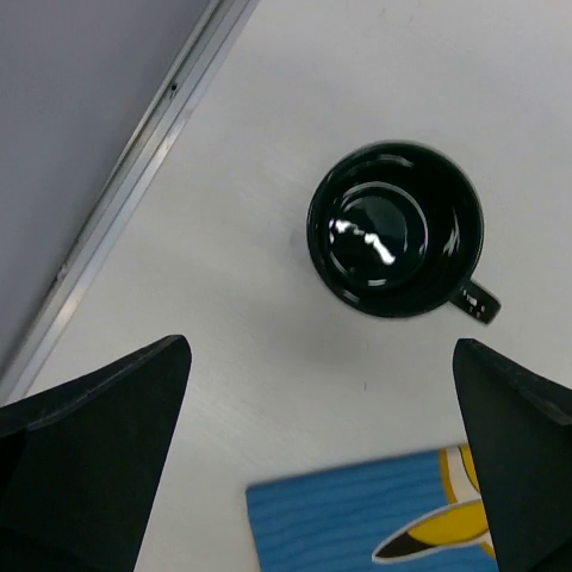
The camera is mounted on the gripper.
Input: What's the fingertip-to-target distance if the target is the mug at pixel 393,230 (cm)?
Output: The gap is 17.6 centimetres.
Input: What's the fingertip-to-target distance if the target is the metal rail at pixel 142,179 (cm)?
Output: The gap is 22.8 centimetres.
